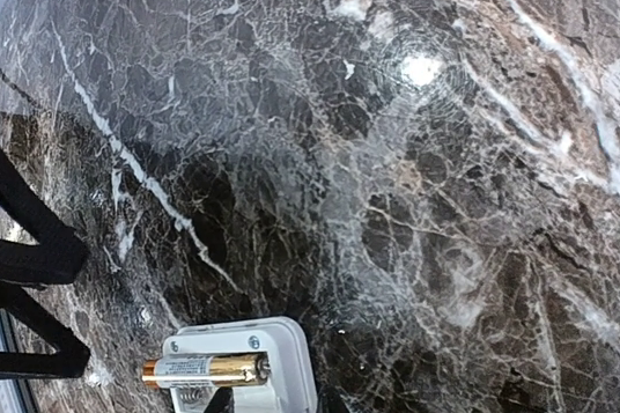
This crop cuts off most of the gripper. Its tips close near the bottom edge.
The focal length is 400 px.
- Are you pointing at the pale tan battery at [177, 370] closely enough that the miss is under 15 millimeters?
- no
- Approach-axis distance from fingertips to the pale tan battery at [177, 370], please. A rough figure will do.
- Something like 2 centimeters.
